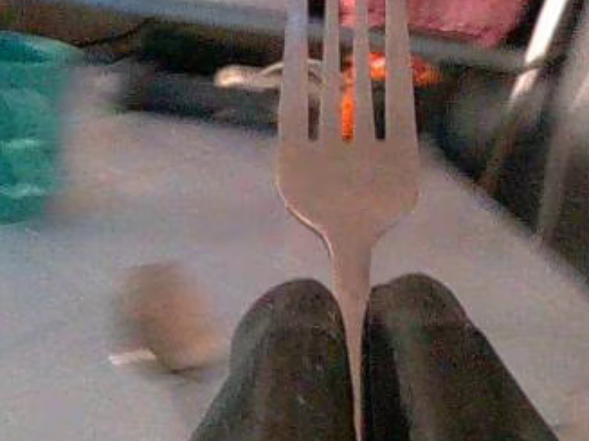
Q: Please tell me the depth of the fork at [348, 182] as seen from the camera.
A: approx. 11.7cm
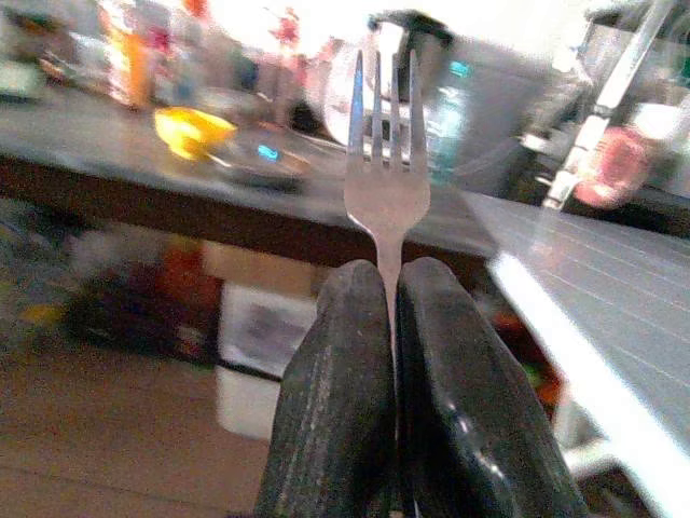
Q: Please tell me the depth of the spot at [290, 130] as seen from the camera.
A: approx. 111.6cm
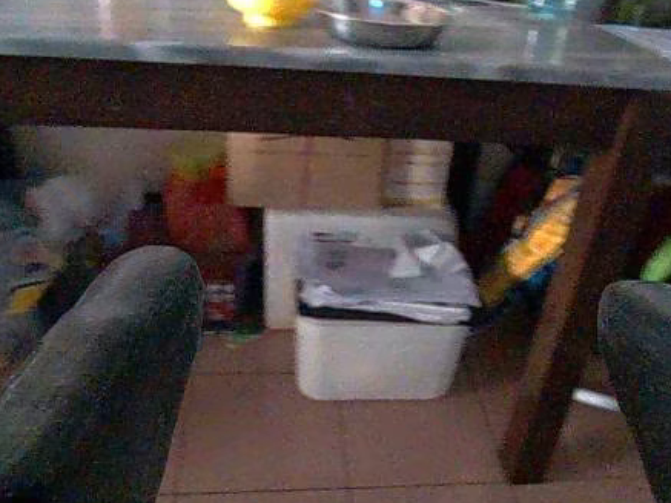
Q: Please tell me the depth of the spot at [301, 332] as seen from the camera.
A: approx. 112.8cm
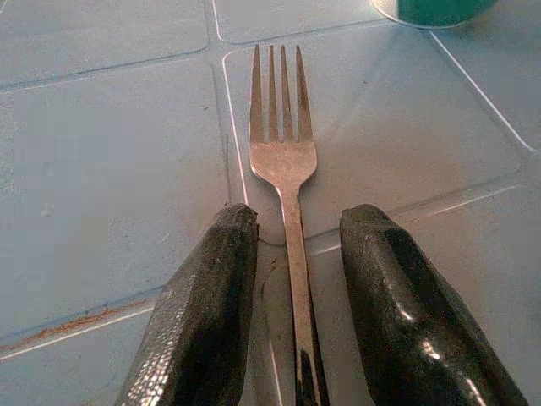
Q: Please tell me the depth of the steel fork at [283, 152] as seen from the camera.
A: approx. 12.4cm
